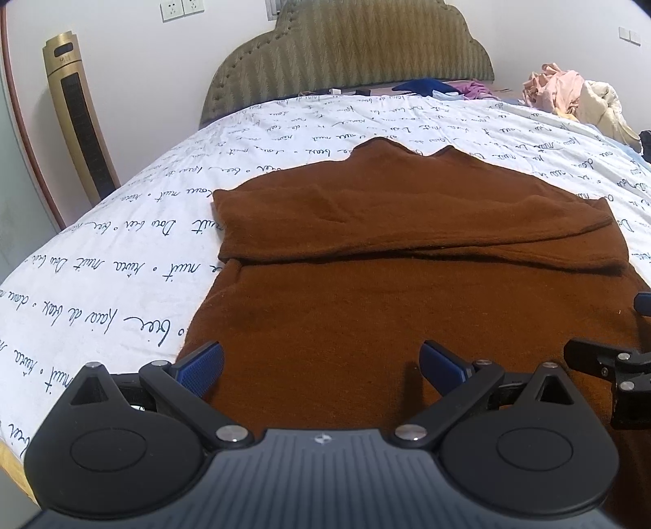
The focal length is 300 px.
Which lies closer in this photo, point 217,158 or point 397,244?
point 397,244

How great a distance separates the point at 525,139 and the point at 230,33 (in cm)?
115.9

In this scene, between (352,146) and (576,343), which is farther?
(352,146)

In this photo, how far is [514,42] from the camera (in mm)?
1453

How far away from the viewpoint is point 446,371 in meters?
0.108

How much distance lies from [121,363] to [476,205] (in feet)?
1.123

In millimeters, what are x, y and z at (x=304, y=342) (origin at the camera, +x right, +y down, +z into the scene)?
(-10, 44, 181)

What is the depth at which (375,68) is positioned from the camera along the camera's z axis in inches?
51.38

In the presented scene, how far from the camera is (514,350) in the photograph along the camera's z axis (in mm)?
156

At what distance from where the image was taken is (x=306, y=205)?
0.290 meters

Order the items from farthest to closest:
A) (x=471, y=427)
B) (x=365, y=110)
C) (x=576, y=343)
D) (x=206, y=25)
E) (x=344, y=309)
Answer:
(x=206, y=25)
(x=365, y=110)
(x=344, y=309)
(x=576, y=343)
(x=471, y=427)

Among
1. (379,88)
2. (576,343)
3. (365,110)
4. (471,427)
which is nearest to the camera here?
(471,427)

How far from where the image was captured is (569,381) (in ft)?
0.229

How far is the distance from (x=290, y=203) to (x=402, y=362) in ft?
0.629

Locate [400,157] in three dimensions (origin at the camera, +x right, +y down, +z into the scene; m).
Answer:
(0.103, -0.148, 0.372)

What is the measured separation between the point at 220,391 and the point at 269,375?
1.19 inches

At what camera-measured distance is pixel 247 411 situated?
14.7 cm

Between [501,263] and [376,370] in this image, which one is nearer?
[376,370]

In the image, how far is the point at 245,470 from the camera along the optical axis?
48 mm

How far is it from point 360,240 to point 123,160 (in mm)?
1200

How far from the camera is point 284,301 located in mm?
207

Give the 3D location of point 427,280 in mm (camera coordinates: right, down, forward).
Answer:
(76, 8, 211)

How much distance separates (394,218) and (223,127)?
55.0 cm
